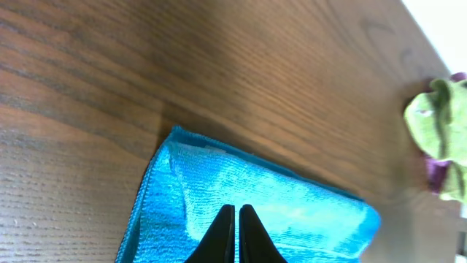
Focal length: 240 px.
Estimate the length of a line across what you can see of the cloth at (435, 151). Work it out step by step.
Physical size ≈ 24.9 cm
Opposite edges: (435, 79), (435, 192)
Apparent size = 192 - 79 = 113 px
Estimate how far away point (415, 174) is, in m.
0.488
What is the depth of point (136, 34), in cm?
16.1
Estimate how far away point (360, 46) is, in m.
0.336
